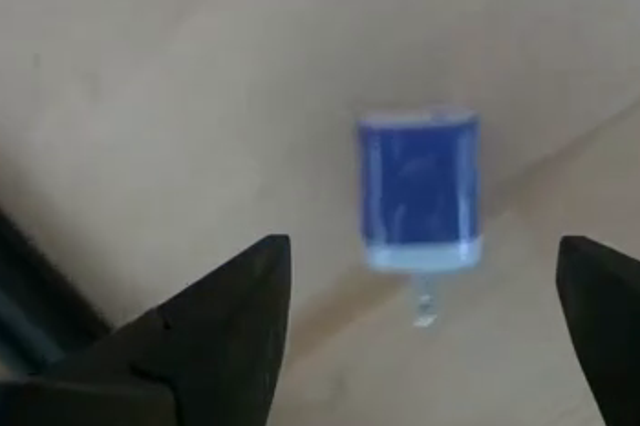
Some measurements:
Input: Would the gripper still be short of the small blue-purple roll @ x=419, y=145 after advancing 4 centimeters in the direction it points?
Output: No.
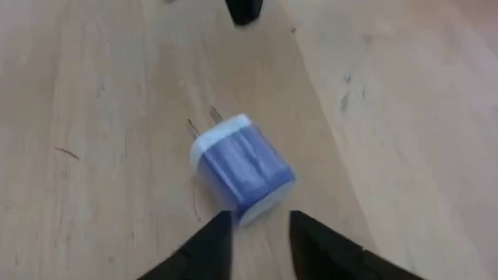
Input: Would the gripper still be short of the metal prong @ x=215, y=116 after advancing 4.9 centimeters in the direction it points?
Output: Yes.
